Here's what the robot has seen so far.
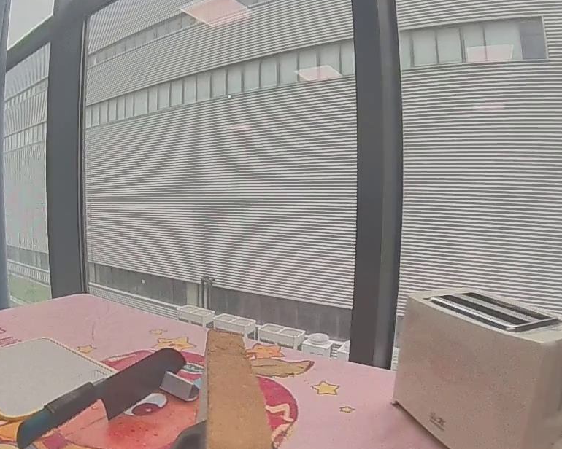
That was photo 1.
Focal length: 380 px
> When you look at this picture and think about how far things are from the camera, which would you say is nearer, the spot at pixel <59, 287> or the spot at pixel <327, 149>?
The spot at pixel <327, 149>.
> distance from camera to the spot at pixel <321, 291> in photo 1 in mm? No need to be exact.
Around 1114 mm.
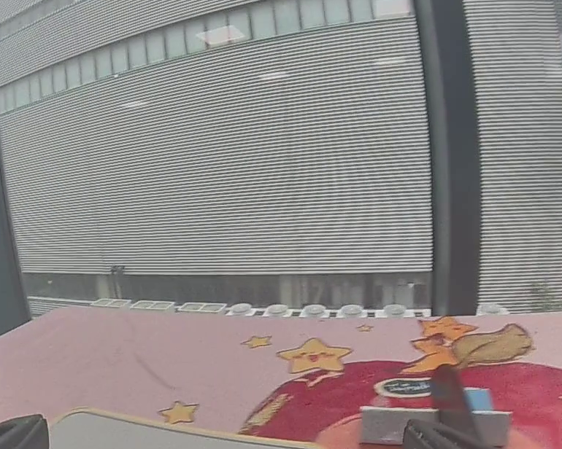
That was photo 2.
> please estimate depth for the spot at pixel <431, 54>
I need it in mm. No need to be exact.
Around 731 mm.
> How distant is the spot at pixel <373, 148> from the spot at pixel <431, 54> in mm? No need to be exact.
Around 245 mm.
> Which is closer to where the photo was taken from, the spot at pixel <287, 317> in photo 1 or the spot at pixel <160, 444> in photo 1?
The spot at pixel <160, 444> in photo 1.
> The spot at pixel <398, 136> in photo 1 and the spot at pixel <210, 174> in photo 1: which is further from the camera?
The spot at pixel <210, 174> in photo 1.
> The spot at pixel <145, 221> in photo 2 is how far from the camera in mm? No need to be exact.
Around 1050 mm.
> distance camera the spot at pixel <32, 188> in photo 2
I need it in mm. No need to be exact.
Around 1147 mm.
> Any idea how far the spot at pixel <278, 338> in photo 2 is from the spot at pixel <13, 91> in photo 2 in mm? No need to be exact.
Around 1276 mm.
